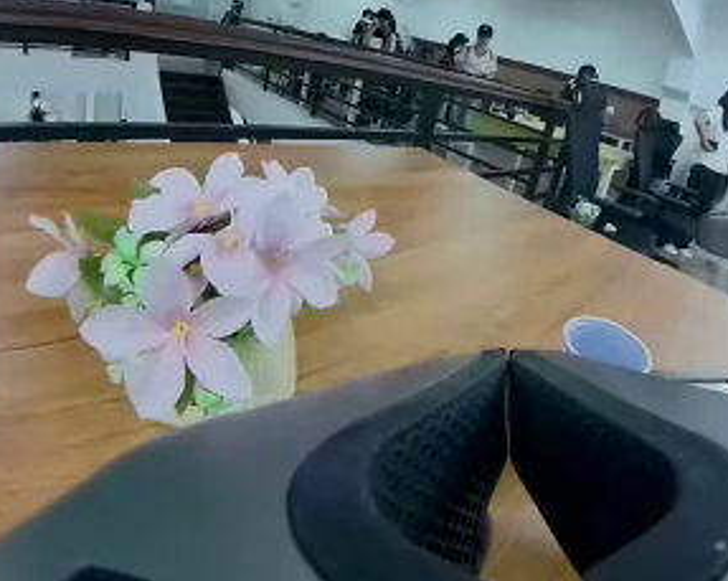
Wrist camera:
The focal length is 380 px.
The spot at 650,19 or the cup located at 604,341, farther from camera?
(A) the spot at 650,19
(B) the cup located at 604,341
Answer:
(A) the spot at 650,19
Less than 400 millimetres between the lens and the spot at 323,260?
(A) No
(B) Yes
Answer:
(B) Yes
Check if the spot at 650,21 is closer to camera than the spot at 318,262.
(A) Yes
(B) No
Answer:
(B) No
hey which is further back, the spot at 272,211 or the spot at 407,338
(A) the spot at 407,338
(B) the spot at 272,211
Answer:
(A) the spot at 407,338
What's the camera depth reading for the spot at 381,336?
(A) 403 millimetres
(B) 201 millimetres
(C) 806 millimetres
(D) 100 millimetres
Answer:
(A) 403 millimetres
